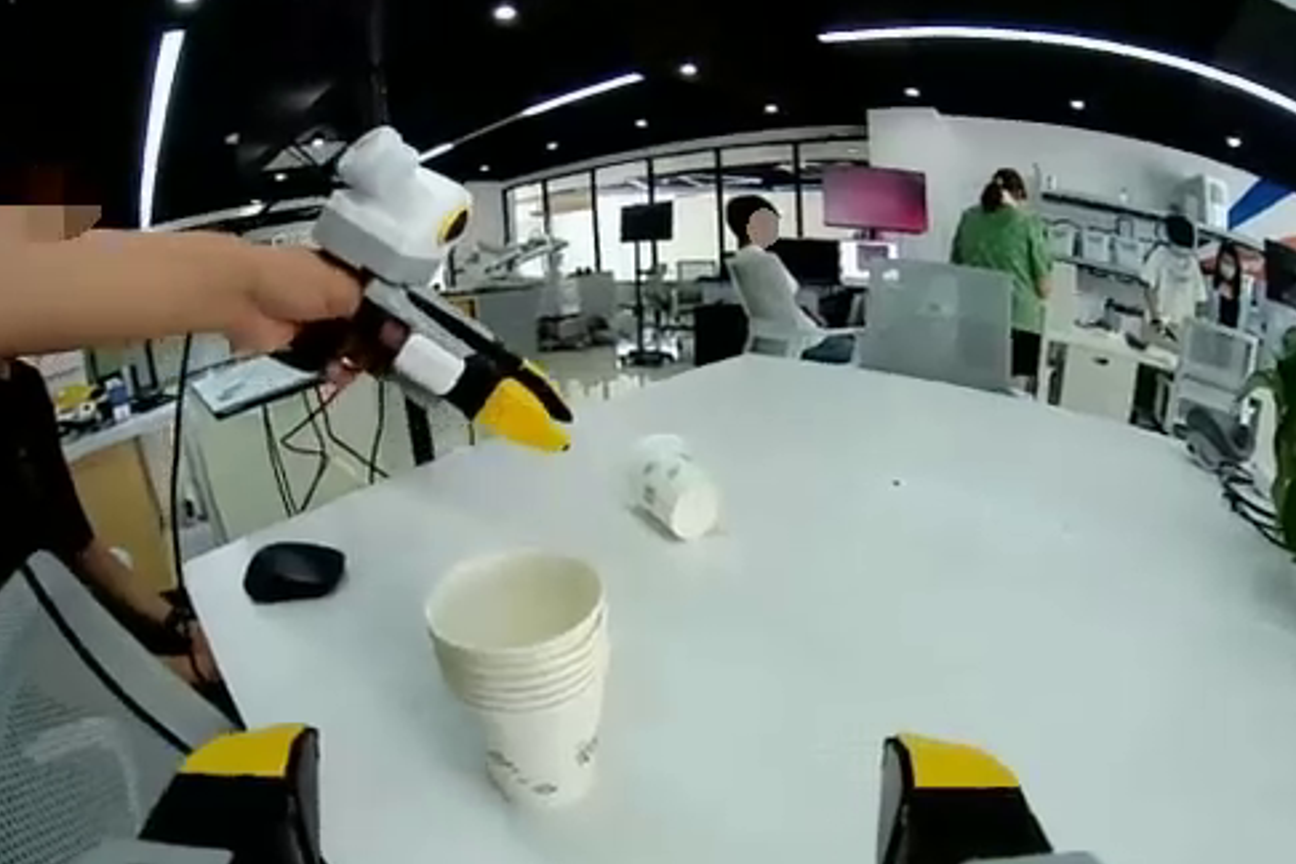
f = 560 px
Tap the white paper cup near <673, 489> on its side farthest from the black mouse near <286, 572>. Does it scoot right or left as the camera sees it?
Left.
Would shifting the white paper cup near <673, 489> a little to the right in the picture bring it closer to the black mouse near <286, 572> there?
No.
